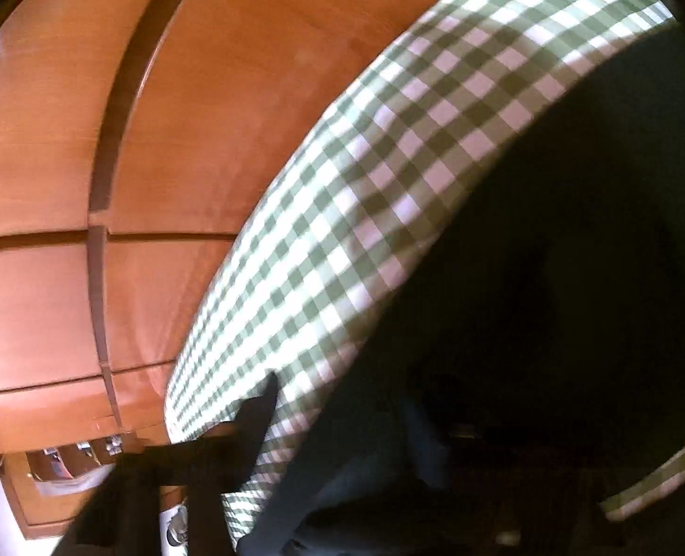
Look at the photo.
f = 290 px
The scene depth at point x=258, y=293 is 9.2 inches.
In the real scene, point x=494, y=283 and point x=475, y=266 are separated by 0.4 inches, point to point.
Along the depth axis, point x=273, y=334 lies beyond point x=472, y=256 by 4.1 inches.
